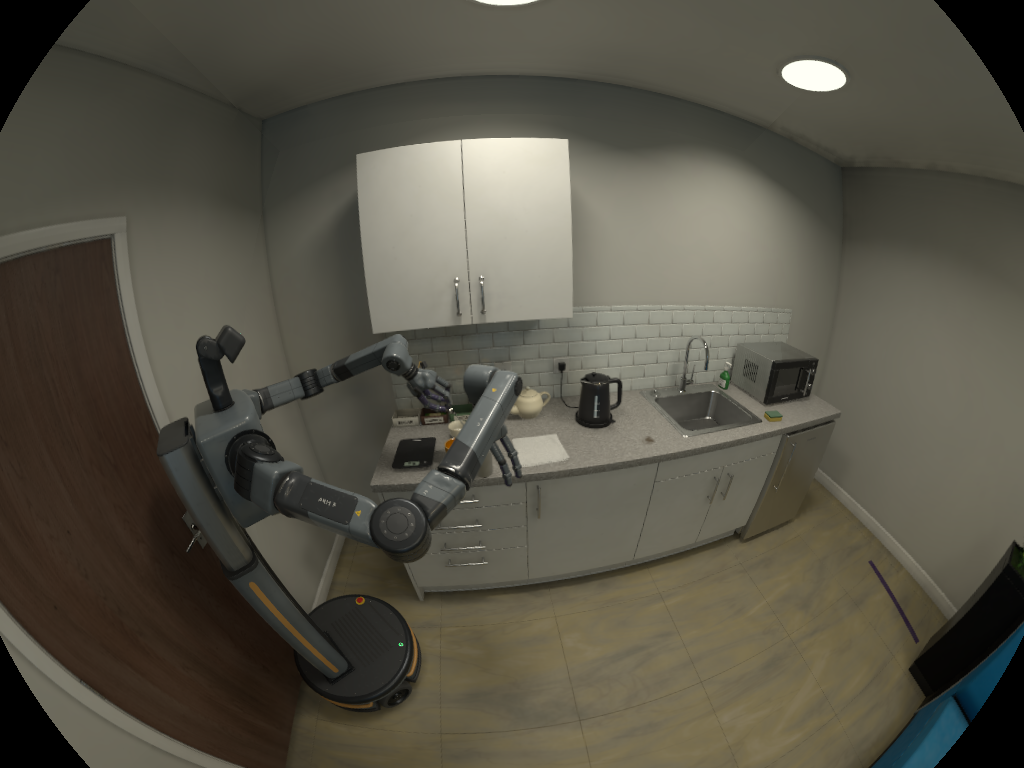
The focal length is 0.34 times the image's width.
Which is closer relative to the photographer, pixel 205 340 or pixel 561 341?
pixel 205 340

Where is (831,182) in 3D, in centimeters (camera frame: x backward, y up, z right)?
(-143.2, 149.4, 237.0)

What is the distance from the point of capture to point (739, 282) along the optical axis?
1.690m

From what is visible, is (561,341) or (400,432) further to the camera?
(561,341)

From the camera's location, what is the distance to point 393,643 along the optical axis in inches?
44.67

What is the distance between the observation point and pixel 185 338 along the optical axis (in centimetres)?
82.6

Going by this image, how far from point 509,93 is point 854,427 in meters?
3.224

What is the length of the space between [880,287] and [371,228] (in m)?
3.157

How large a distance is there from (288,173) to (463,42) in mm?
1021

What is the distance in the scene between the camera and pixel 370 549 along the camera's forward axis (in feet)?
6.367

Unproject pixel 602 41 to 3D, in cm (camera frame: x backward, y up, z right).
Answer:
(-82.8, 133.3, 35.2)

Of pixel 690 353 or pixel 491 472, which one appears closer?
pixel 491 472

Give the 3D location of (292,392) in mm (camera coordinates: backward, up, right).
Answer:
(-1069, -31, -793)

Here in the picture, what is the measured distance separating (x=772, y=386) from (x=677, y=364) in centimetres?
59.1

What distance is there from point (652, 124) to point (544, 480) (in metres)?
1.812

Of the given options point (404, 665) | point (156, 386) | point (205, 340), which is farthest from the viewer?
point (404, 665)

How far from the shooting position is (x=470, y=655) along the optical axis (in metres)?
1.304

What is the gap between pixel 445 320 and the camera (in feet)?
4.231

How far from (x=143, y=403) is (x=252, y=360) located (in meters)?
0.680

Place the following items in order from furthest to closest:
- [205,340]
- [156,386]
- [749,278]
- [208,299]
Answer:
[749,278]
[208,299]
[156,386]
[205,340]

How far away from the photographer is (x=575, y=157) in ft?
4.480

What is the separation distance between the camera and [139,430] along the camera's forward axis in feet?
1.927

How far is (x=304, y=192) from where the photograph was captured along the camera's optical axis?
1272 millimetres
